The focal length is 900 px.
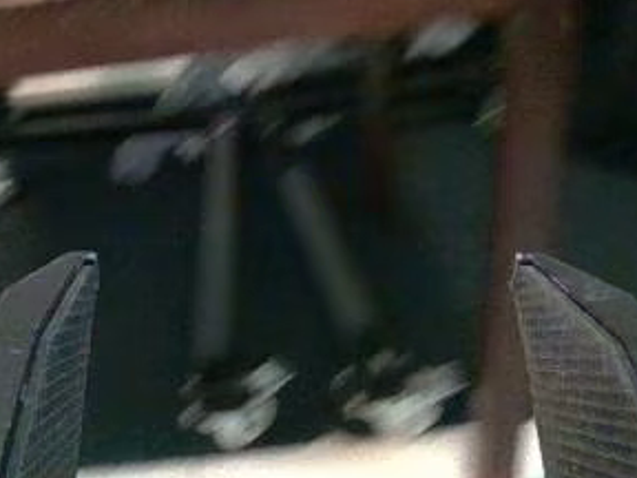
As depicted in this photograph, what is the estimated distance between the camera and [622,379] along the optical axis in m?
0.09

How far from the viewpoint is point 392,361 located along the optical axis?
0.96 meters

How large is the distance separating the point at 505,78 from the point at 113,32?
0.910 ft

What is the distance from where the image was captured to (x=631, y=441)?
3.50 inches

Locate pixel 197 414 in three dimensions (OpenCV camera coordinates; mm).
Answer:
(-131, 187, 974)

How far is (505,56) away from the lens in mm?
639

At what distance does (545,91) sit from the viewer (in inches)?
25.50

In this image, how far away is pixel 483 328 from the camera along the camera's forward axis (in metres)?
0.81

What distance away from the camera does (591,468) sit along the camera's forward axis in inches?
3.86

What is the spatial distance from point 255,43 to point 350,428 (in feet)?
1.84

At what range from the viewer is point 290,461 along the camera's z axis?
1.01 meters

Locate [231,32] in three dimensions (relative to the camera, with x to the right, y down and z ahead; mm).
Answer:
(-57, -134, 573)

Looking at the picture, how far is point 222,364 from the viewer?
38.96 inches

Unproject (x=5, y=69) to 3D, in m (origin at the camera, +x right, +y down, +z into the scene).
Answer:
(-0.203, -0.109, 0.560)
